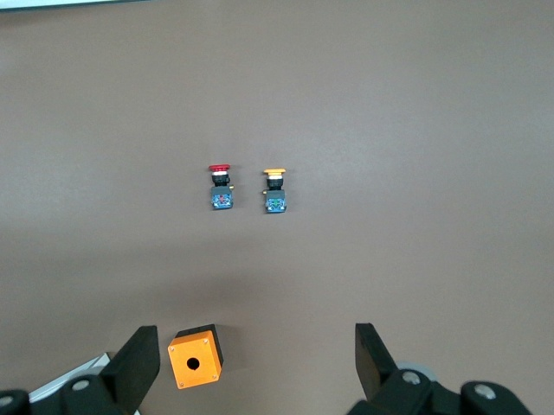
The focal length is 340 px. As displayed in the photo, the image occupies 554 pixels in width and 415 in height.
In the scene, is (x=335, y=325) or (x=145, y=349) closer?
(x=145, y=349)

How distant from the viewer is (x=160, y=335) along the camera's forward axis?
0.628 metres

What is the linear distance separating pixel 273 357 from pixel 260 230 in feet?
0.801

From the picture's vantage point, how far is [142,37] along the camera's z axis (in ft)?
1.957

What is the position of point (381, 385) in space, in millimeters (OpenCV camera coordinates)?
(35, 60, 112)

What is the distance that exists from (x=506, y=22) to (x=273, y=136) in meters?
0.469

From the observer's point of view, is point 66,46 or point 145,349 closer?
point 145,349

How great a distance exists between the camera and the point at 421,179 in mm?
616

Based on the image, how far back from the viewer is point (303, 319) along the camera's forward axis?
0.629 metres

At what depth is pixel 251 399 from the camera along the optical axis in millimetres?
637

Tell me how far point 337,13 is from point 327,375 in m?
0.672

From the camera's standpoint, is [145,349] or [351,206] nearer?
[145,349]

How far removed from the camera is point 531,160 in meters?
0.615

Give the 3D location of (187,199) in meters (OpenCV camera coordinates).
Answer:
(-0.168, -0.018, 0.614)

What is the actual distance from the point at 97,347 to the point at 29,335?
0.420ft

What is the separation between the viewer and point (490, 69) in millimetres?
605

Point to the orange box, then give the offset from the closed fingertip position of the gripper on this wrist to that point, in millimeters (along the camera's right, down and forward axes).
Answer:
(196, 355), offset (-129, 190, 402)

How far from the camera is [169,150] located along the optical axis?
1.996 feet
